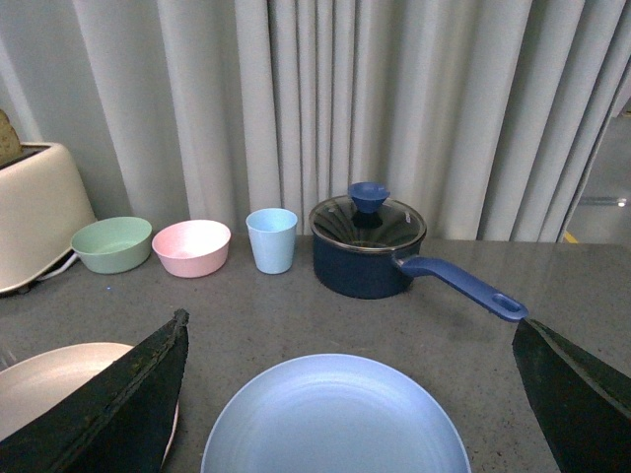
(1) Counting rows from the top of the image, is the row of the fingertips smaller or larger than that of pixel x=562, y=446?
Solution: The row number is smaller for the fingertips.
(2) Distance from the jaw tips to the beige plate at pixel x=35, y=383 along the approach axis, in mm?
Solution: 197 mm from the fingertips.
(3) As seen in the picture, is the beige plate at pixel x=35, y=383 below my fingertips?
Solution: Yes.
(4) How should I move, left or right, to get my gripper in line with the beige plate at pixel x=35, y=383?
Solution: From what I can see, left.
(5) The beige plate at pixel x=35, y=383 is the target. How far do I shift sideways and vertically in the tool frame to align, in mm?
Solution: The gripper should go 298 mm to the left and 259 mm down.
